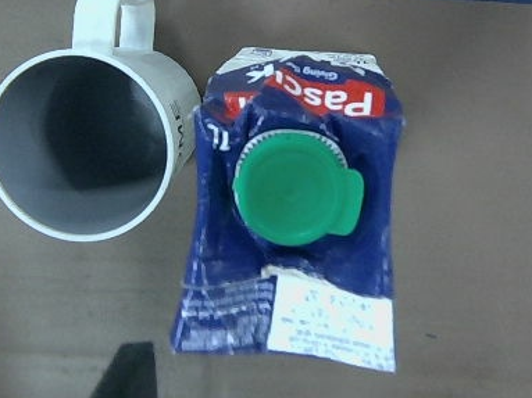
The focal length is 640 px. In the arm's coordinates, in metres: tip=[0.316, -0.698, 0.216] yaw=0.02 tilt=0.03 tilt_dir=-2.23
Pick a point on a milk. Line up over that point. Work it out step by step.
Milk: at (297, 247)
Spot straight below the gripper: (345, 323)
Offset right in the picture ≈ -0.014 m
Offset up in the picture ≈ 0.019 m
Picture right, in the arm's axes = (cos(yaw), sin(yaw)) = (cos(0.02), sin(0.02)) = (1.000, 0.020)
Picture up, in the arm's axes = (-sin(yaw), cos(yaw)) = (-0.020, 1.000)
Move = offset right × picture right + offset up × picture up = -0.014 × (1.000, 0.020) + 0.019 × (-0.020, 1.000) = (-0.014, 0.019) m
New position = tip + move = (0.316, -0.698) + (-0.014, 0.019) = (0.302, -0.679) m
Distance to move = √((-0.014)² + 0.019²) = 0.024 m
Already lined up (within 0.02 m)? 0.024 ≥ 0.02, so no
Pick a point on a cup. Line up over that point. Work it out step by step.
Cup: at (89, 149)
Spot straight below the gripper: (345, 323)
Offset right in the picture ≈ -0.134 m
Offset up in the picture ≈ 0.022 m
Picture right, in the arm's axes = (cos(yaw), sin(yaw)) = (cos(0.02), sin(0.02)) = (1.000, 0.020)
Picture up, in the arm's axes = (-sin(yaw), cos(yaw)) = (-0.020, 1.000)
Move = offset right × picture right + offset up × picture up = -0.134 × (1.000, 0.020) + 0.022 × (-0.020, 1.000) = (-0.134, 0.019) m
New position = tip + move = (0.316, -0.698) + (-0.134, 0.019) = (0.182, -0.679) m
Distance to move = √((-0.134)² + 0.019²) = 0.135 m
Already lined up (within 0.02 m)? 0.135 ≥ 0.02, so no
